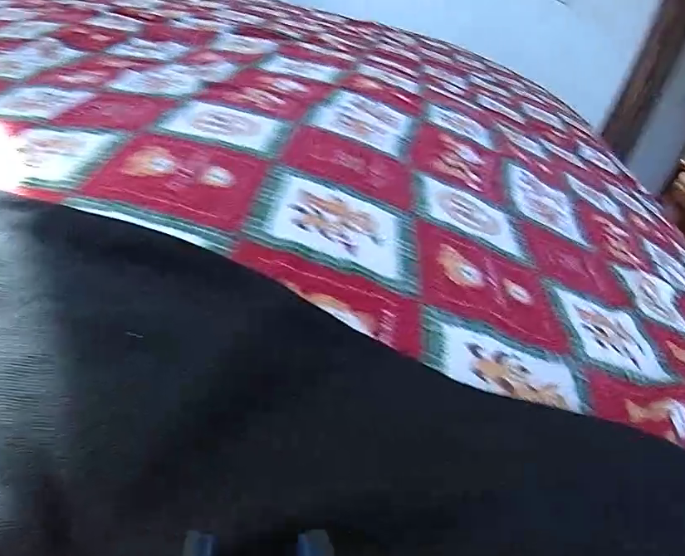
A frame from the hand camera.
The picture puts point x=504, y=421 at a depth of 17.7 cm.
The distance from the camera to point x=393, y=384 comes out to 18.1 cm.
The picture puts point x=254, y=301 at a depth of 19.0 cm.
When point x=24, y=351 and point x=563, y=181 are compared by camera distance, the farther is point x=563, y=181.
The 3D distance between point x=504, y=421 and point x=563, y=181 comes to 49.8 cm.
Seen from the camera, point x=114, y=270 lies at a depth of 18.7 cm.
